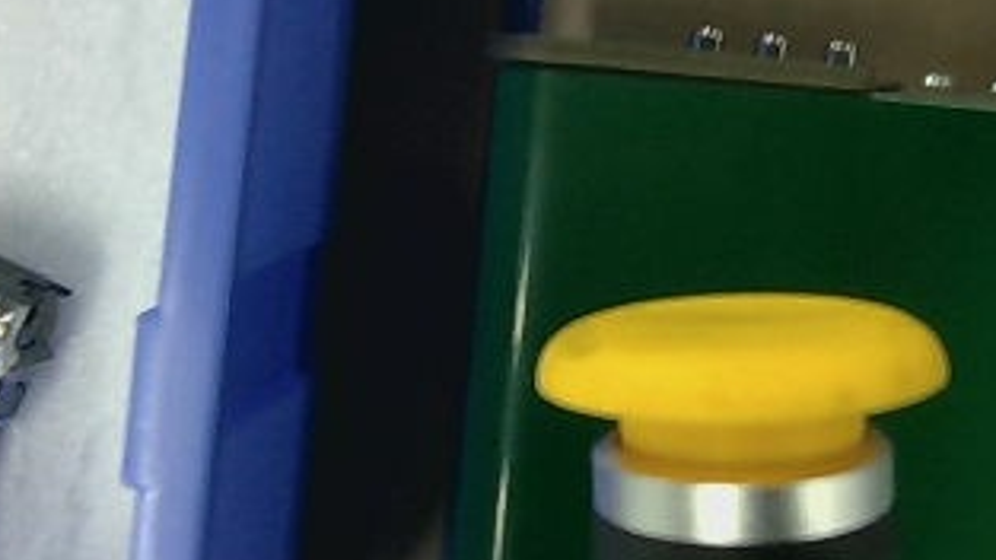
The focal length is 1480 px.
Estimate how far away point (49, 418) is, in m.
0.354
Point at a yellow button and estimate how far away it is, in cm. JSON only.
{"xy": [723, 386], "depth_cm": 13.4}
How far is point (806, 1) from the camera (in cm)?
37.3
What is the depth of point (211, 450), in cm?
24.6
